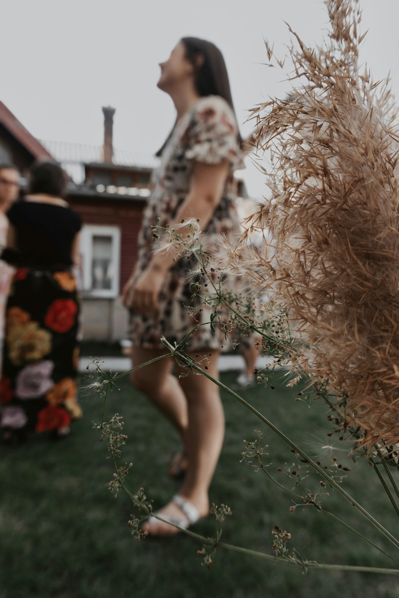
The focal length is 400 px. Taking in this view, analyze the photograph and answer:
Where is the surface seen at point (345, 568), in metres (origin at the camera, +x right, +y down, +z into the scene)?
(0.17, 0.31, 0.45)

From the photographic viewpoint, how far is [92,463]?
267cm

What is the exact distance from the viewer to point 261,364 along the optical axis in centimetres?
730

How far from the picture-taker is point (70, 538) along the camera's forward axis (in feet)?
5.95

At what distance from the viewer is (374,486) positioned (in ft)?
8.43

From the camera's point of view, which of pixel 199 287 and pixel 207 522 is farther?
pixel 207 522

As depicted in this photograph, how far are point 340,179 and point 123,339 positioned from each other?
10.0 metres

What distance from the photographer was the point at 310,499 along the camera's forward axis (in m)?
0.46

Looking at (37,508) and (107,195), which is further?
(107,195)

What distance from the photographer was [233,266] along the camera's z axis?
47 centimetres

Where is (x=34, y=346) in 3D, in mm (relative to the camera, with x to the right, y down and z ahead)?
(-1280, 368, 3080)

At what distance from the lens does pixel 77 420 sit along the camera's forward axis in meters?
3.62

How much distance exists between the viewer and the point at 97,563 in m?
1.66

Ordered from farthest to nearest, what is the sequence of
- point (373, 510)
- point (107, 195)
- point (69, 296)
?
point (107, 195) → point (69, 296) → point (373, 510)

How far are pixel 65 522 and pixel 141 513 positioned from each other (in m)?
0.37

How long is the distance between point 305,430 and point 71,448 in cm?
192

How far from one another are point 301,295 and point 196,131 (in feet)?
4.62

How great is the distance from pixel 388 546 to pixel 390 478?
198 cm

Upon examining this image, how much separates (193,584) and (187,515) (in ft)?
0.93

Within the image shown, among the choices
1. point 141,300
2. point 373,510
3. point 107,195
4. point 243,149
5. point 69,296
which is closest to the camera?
point 243,149

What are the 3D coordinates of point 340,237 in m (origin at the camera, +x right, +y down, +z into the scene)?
(0.14, -0.06, 0.40)

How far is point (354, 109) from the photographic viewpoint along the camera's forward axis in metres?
0.40

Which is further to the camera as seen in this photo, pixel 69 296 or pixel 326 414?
pixel 69 296
